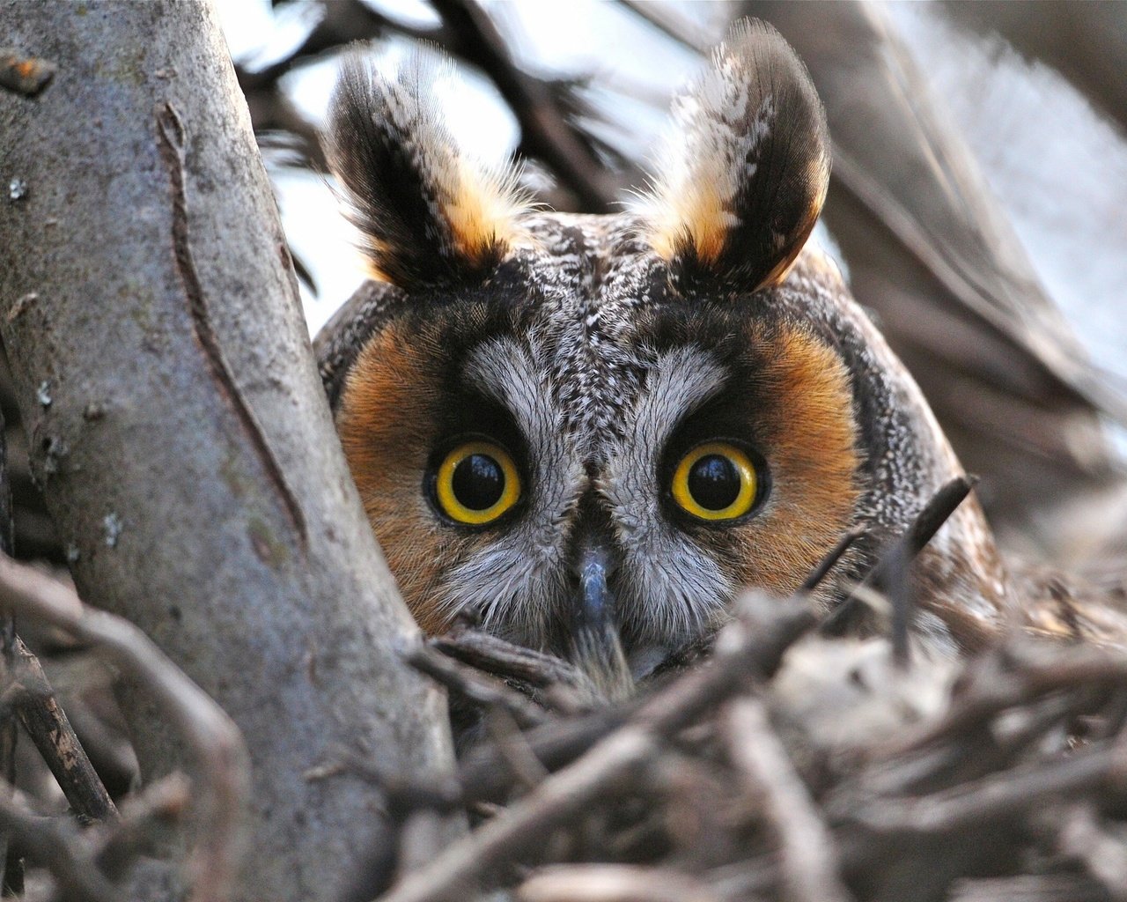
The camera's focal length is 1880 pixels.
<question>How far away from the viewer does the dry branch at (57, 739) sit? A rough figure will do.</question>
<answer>about 29 cm</answer>
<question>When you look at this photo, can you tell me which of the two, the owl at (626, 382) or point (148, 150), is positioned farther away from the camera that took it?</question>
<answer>the owl at (626, 382)</answer>
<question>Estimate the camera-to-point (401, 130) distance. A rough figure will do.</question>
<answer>about 35 cm</answer>
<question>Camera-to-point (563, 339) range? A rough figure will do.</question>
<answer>about 35 cm</answer>
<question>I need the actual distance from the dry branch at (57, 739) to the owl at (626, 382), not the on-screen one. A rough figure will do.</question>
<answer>about 12 cm</answer>
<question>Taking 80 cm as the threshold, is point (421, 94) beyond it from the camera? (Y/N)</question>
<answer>N</answer>
